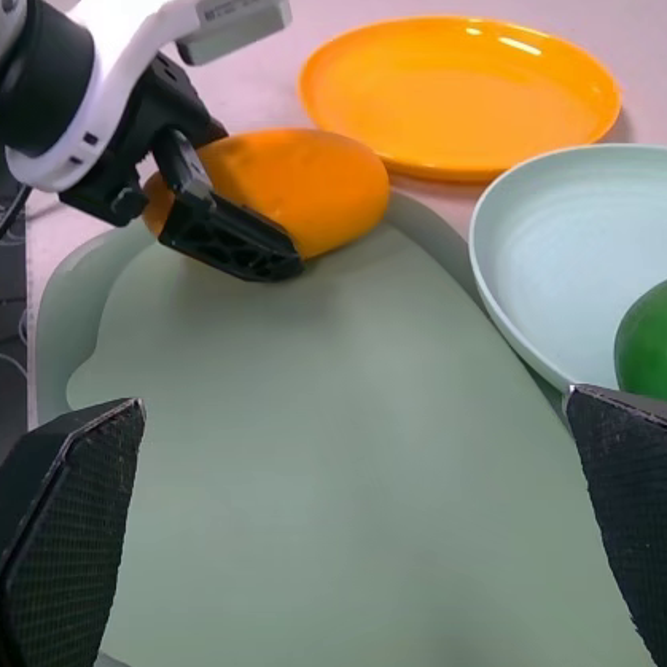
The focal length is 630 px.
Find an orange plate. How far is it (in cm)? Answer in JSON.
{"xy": [460, 96], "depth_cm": 40.1}
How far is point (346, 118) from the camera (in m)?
0.384
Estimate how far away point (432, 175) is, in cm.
32.9
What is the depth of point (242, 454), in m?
0.238
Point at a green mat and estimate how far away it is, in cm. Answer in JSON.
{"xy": [339, 532], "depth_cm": 21.5}
